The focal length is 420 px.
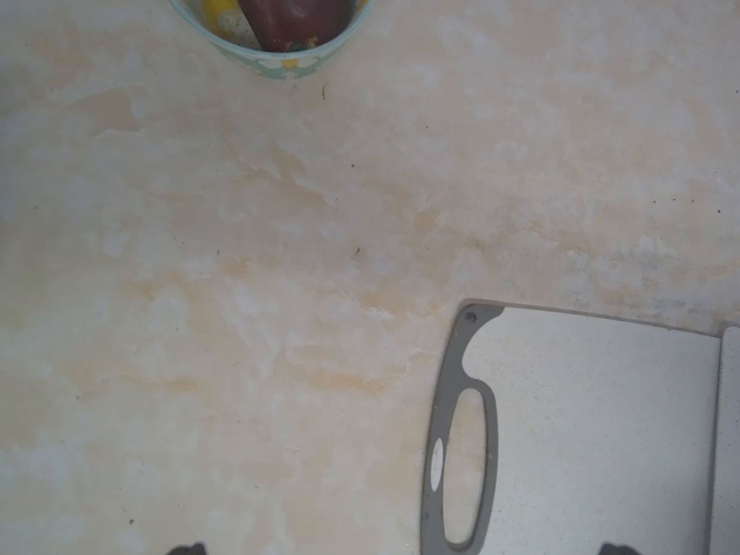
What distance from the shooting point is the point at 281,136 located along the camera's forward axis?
27.8 cm

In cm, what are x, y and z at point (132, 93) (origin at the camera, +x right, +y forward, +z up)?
(-14.6, 27.2, 10.5)

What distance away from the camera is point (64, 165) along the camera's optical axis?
10.14 inches

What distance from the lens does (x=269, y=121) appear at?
28.0 cm

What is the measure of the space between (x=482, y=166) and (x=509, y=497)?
205mm

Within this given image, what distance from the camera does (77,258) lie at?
0.810 feet

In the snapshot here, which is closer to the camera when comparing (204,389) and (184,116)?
(204,389)

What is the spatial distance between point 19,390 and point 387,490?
21.0cm

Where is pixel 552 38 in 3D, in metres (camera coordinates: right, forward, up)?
(0.138, 0.323, 0.167)

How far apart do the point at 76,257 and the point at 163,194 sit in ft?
0.19

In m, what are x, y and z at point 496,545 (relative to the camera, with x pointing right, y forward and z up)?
(0.077, 0.239, -0.153)

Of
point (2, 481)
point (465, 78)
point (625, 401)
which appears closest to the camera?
point (2, 481)

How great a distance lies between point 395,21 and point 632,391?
11.45 inches

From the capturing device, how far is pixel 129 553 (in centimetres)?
21.7

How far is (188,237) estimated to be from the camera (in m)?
0.26

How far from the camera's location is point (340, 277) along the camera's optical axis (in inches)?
10.36

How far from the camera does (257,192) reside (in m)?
0.27

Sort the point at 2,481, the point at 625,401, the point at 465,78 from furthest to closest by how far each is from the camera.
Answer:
1. the point at 465,78
2. the point at 625,401
3. the point at 2,481

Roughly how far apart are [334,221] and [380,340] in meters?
0.08

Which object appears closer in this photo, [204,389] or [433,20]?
[204,389]

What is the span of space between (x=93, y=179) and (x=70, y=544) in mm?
190

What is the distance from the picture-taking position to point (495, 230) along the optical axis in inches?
11.16

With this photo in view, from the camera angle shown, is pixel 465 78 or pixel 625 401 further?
pixel 465 78
